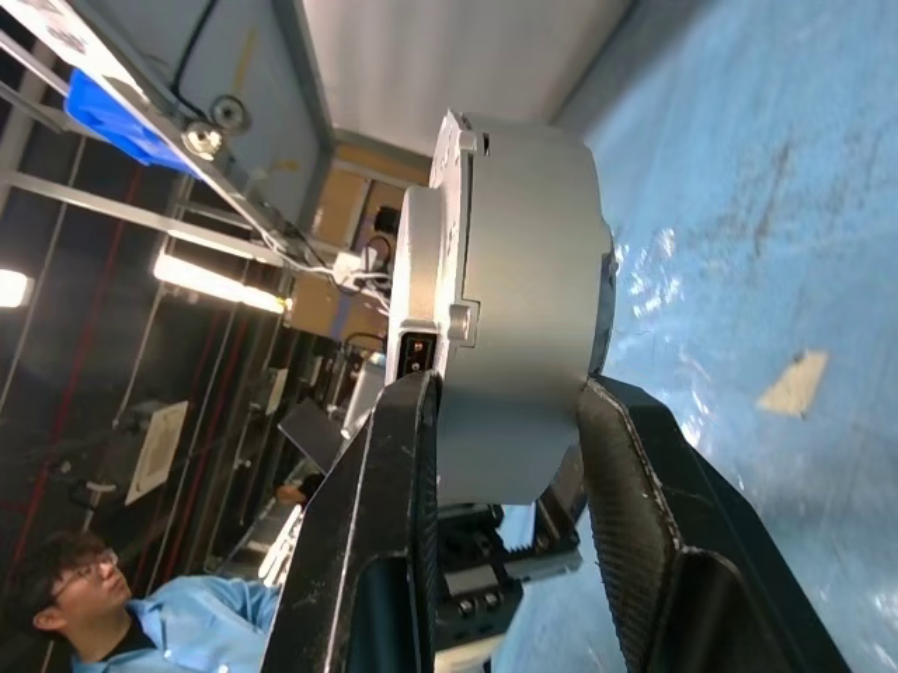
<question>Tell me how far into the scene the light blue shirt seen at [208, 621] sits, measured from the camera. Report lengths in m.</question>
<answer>The depth is 1.113 m.</answer>
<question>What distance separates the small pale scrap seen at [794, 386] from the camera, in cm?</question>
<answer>That's 20.3 cm.</answer>
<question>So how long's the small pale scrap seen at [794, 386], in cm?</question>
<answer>Roughly 2.6 cm.</answer>
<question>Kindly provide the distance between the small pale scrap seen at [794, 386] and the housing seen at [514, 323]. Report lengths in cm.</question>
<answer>Around 16.1 cm, point to point.</answer>
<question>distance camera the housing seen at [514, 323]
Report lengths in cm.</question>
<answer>9.4 cm, roughly.</answer>
